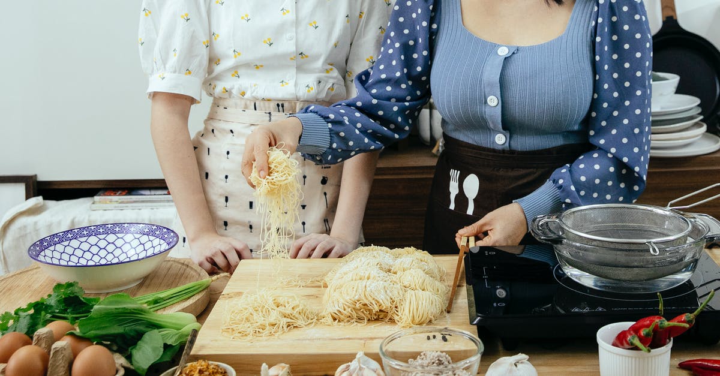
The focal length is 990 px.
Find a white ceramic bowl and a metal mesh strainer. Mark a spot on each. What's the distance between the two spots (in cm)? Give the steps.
White ceramic bowl: at (104, 254), depth ≈ 150.8 cm
Metal mesh strainer: at (625, 225), depth ≈ 139.5 cm
Gap in the image plane ≈ 76.8 cm
Depth gap = 150.8 − 139.5 = 11.3 cm
Distance = √(gap in the image plane² + depth gap²) = √(76.8² + 11.3²) = 77.6 cm
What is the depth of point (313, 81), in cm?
170.3
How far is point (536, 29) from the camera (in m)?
1.610
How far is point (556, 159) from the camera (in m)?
1.613
